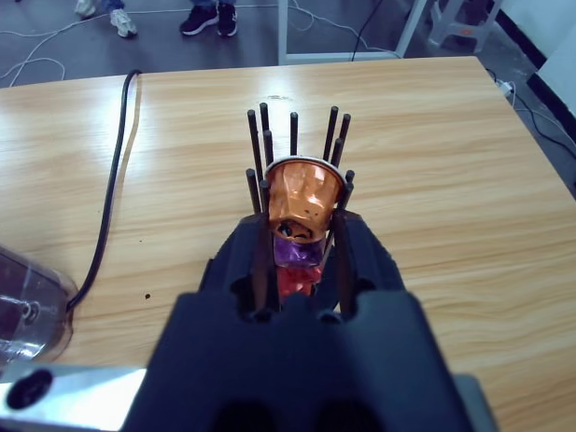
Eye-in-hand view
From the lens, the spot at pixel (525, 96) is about 1.60 m away.
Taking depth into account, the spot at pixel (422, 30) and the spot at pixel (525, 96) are 0.81 m apart.
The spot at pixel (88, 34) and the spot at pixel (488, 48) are 2.57 m apart.
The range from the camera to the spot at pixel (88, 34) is 1.75 m.
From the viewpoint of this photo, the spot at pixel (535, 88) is 1.63 m away.
